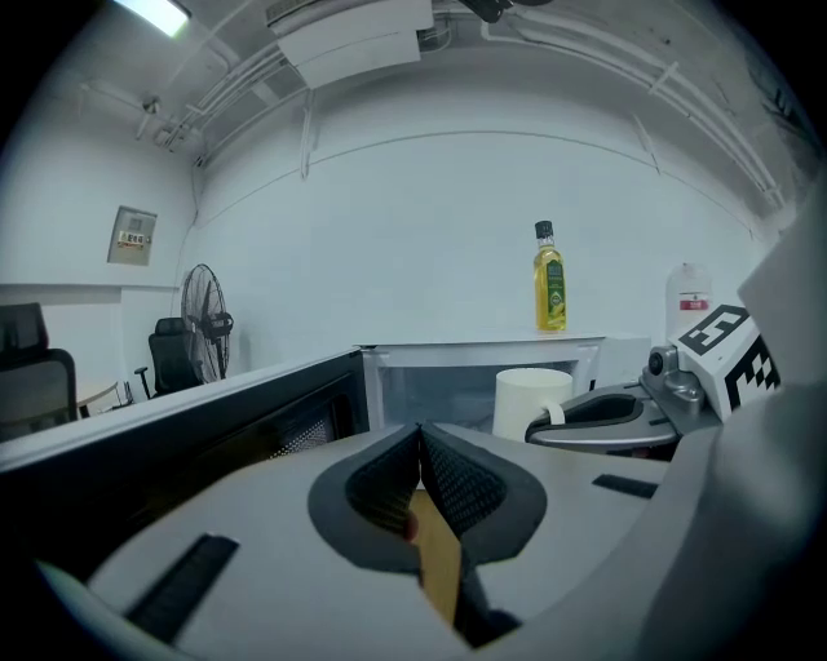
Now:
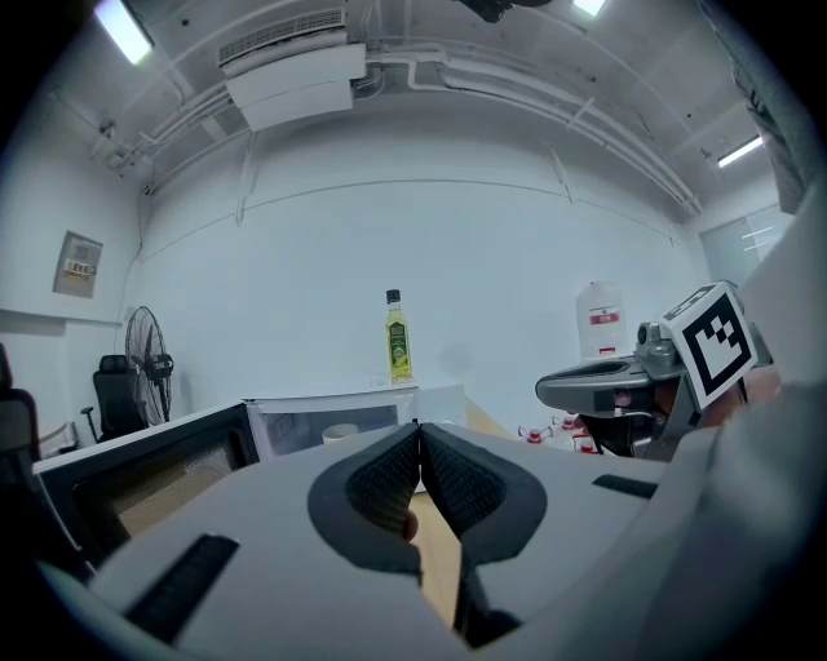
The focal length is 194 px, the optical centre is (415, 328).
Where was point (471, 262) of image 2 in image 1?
[565, 223]
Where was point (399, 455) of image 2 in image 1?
on the gripper
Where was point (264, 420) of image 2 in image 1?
[381, 376]
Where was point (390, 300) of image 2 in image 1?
[541, 234]
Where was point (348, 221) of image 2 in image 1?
[428, 171]
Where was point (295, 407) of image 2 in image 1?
[443, 358]
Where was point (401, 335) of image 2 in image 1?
[558, 276]
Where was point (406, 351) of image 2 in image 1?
[563, 298]
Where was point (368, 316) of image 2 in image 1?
[454, 275]
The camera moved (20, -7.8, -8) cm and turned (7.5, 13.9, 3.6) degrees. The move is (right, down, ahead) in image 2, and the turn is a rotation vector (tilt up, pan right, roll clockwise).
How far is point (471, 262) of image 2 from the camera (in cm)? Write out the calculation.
Same point in image 1: (565, 223)
Lens distortion: too large to triangulate
Depth by eye ≈ 110.3 cm
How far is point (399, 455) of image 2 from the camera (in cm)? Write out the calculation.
Same point in image 1: it moves with the camera, so can't triangulate
Depth by eye ≈ 8.1 cm
